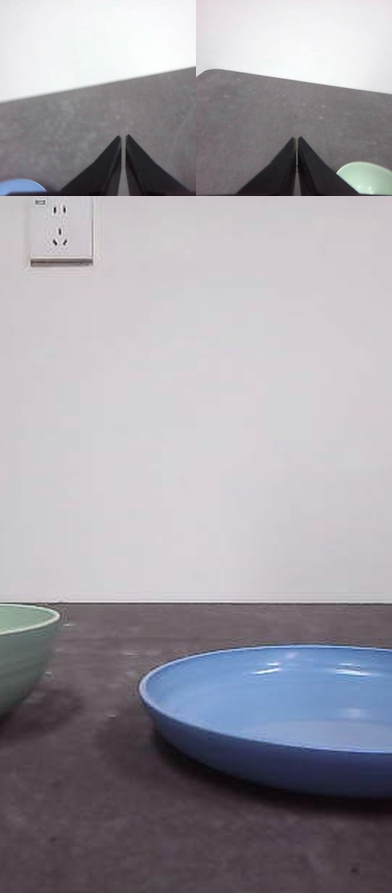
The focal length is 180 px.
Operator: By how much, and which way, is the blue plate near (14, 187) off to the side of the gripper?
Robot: 7.7 inches to the left.
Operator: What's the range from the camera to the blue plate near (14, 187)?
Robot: 13.2 inches.
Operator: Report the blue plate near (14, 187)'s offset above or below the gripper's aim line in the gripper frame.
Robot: 7.9 inches down.
